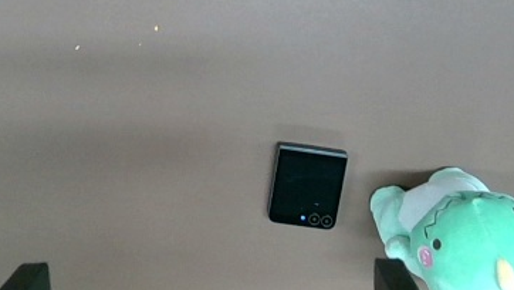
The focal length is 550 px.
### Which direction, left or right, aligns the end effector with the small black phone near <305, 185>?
right

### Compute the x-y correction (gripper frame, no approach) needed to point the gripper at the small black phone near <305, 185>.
right: 7.2 centimeters; down: 10.2 centimeters

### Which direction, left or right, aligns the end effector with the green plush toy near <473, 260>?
right

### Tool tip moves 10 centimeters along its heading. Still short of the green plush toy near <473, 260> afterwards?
yes

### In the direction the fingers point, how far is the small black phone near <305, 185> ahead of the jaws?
38.4 centimeters

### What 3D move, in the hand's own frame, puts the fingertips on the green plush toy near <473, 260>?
right: 17.8 centimeters; down: 10.7 centimeters; forward: 22.5 centimeters

